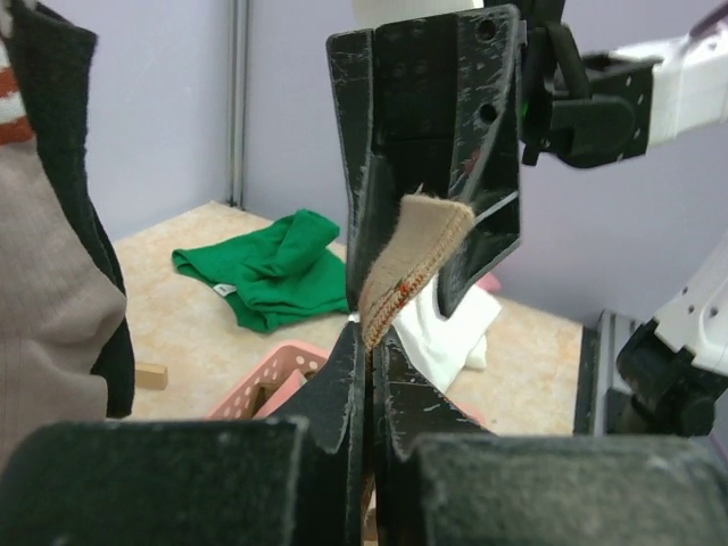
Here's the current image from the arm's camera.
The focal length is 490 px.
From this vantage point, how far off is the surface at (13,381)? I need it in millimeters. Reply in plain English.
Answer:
The estimated depth of the surface at (13,381) from the camera is 236 mm.
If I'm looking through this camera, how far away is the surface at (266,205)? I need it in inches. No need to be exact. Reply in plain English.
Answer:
Relative to the camera, the surface at (266,205) sits at a depth of 40 in.
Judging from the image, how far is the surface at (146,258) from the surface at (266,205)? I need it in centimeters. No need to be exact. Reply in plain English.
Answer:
The vector from the surface at (146,258) to the surface at (266,205) has a length of 32 cm.
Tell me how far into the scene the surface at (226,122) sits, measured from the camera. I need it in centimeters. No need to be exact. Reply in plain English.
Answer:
The surface at (226,122) appears at a camera distance of 94 cm.
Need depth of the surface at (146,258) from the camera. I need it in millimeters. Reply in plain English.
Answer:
Relative to the camera, the surface at (146,258) sits at a depth of 747 mm.
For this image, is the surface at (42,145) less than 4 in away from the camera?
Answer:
no
